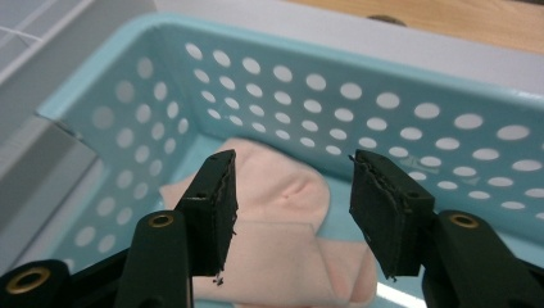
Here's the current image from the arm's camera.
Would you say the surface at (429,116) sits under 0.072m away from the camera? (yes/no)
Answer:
no
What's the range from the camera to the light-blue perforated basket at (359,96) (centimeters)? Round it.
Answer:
11
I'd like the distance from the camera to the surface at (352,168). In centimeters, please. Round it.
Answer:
16
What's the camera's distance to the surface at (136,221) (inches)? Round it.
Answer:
6
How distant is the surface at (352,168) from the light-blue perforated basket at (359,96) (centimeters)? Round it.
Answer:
6
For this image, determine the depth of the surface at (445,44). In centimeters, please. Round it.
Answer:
22
